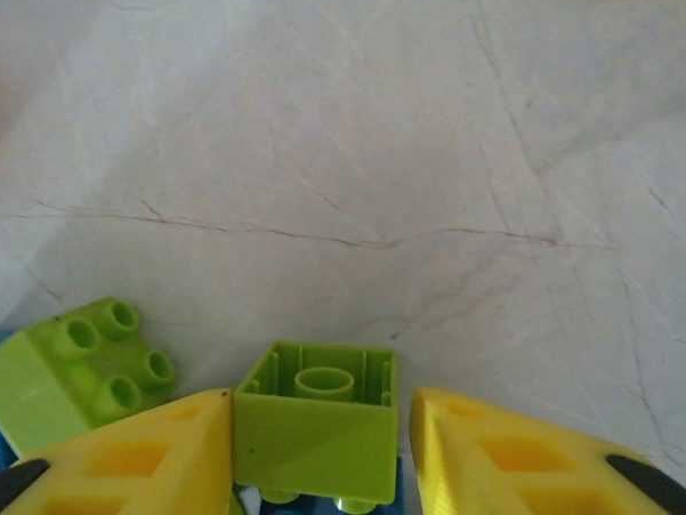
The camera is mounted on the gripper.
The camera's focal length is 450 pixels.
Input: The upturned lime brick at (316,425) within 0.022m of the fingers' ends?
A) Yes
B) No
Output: A
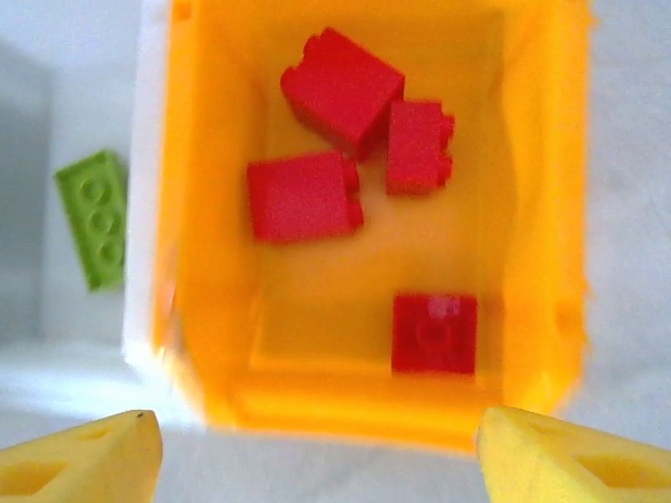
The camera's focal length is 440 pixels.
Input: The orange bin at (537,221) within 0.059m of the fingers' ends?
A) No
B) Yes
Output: A
